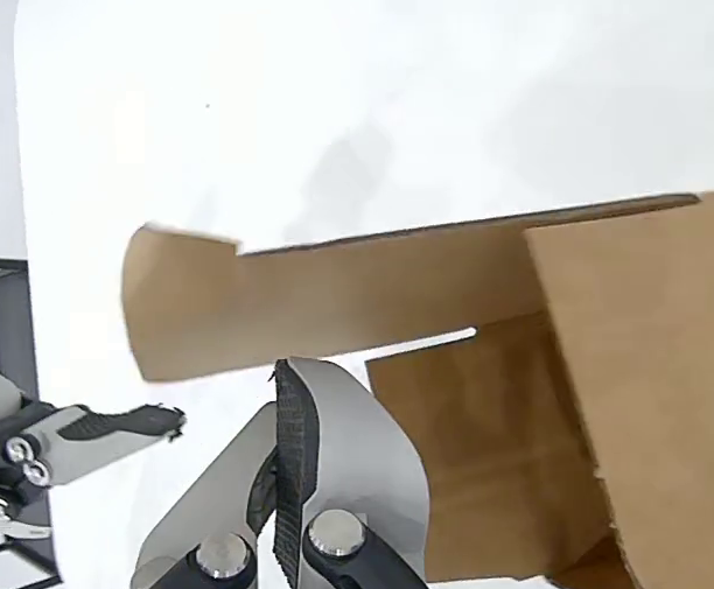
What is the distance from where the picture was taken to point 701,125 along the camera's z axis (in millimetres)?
203

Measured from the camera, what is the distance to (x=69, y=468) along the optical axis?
0.16 meters

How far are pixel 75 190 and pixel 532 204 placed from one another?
1.262ft

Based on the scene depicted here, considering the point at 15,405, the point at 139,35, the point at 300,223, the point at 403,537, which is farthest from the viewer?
the point at 139,35

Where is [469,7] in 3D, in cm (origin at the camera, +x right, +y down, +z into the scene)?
(4.5, -11.9, 25.7)

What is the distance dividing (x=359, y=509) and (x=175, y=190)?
1.097 feet

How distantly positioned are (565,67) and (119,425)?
208 mm

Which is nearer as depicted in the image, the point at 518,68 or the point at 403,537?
the point at 403,537

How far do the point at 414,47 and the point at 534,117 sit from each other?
70mm

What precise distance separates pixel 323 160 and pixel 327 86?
3.6cm

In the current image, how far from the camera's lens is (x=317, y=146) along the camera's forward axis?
30.7 cm

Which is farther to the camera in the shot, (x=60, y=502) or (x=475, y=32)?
(x=60, y=502)

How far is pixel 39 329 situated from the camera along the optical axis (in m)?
0.51

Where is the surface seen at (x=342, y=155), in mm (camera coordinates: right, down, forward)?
(-11, -69, 297)

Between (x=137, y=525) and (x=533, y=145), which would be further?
(x=137, y=525)

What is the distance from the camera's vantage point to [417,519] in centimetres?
9.3

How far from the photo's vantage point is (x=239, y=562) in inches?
2.85

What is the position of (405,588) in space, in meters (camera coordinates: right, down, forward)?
(0.006, 0.041, 0.073)

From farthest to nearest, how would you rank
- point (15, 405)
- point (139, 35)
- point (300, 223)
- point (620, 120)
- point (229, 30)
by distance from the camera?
point (139, 35) > point (229, 30) > point (300, 223) > point (620, 120) > point (15, 405)

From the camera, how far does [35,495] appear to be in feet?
0.56

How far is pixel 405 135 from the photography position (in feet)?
0.90

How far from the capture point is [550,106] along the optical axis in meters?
0.23

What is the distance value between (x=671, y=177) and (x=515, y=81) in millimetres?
74
